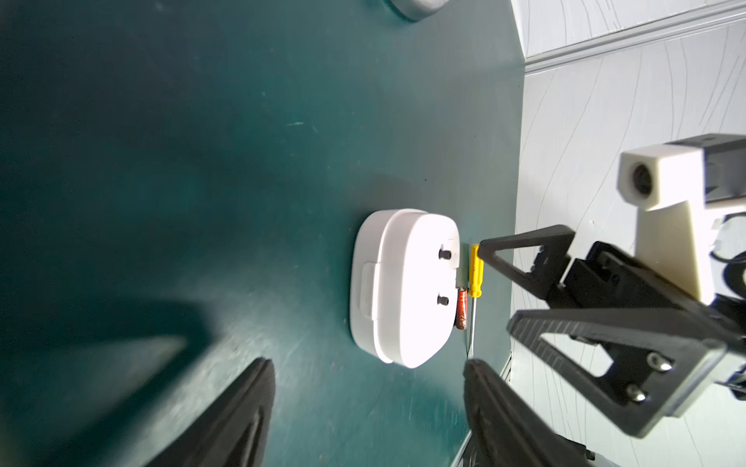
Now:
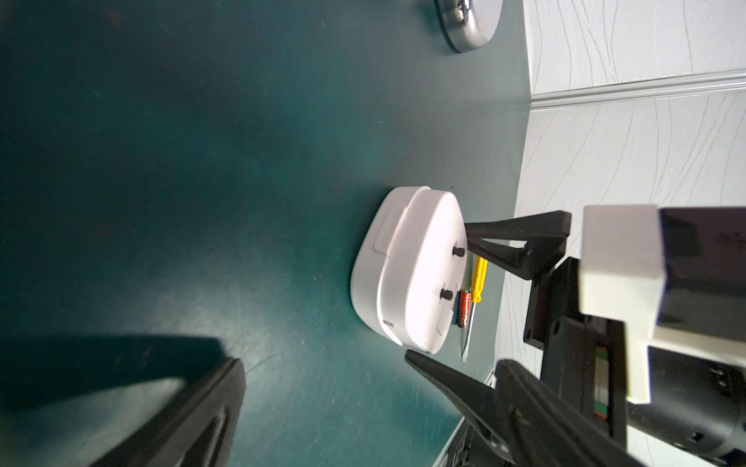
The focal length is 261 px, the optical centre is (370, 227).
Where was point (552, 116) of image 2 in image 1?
[550, 78]
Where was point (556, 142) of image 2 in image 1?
[557, 106]
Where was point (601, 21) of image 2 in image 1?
out of view
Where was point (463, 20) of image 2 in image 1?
out of view
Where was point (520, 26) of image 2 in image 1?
out of view
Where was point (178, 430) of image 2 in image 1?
on the gripper
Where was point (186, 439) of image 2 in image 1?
on the gripper
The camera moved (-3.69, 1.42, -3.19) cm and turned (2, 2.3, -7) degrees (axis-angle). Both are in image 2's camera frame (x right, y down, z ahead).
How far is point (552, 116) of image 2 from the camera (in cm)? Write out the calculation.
In image 1: (550, 78)
Lens distortion: small, but non-square pixels can throw off triangulation
Depth ≈ 71.4 cm
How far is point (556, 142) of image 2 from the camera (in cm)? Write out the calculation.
In image 1: (557, 106)
Lens distortion: small, but non-square pixels can throw off triangulation
Depth ≈ 70.1 cm
